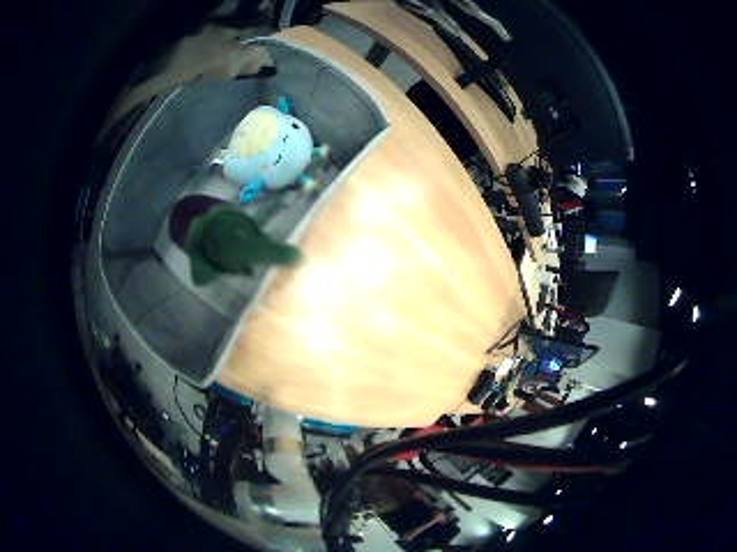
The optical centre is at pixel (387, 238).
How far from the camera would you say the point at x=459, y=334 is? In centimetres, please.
Roughly 47.6 cm.

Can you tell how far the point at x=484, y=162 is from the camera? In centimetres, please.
Roughly 133.7 cm.

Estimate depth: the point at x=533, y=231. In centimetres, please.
Roughly 49.9 cm.

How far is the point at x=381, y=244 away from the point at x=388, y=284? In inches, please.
Roughly 3.2 in.

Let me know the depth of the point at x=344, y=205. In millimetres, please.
Roughly 298 mm.

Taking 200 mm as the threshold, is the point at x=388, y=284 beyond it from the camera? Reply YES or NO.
YES.

